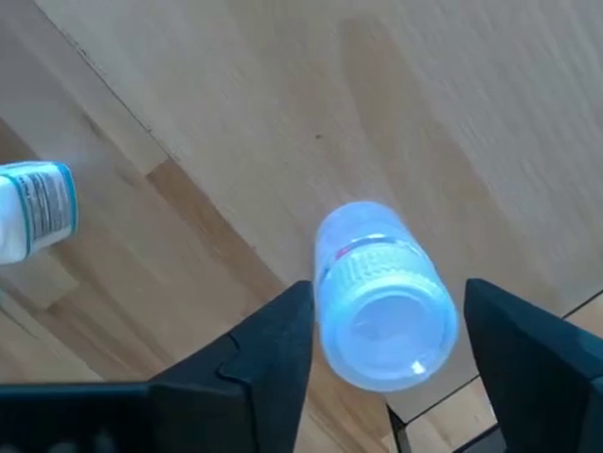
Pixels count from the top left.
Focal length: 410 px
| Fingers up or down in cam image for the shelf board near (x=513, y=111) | up |
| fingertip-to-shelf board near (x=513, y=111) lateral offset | 1.7 in to the right |
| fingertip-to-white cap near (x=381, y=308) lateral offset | 0.2 in to the left |
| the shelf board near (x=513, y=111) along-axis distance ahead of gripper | 2.0 in |
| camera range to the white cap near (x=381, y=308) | 3.4 in |
